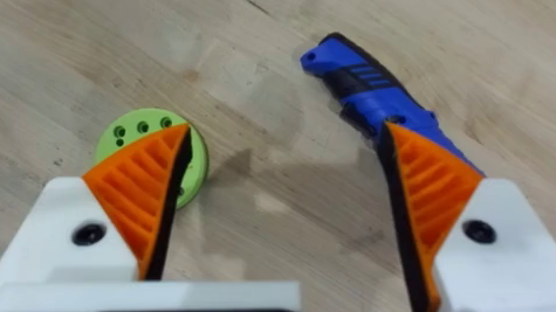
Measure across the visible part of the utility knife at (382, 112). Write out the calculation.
True size ~ 4.8 cm
Edges: (364, 133), (405, 89)
Size in pixels = sqrt((405 - 364)**2 + (133 - 89)**2) = 60 px
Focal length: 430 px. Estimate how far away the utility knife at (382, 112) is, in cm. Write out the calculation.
Distance from the camera = focal length * true size / size in pixels = 430 * 4.8 / 60 = 34.4 cm
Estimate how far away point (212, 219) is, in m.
0.35
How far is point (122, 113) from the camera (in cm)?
36.1
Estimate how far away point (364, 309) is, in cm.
34.4
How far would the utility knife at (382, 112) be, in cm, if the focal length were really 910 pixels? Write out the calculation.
Distance from the camera = focal length * true size / size in pixels = 910 * 4.8 / 60 = 72.8 cm
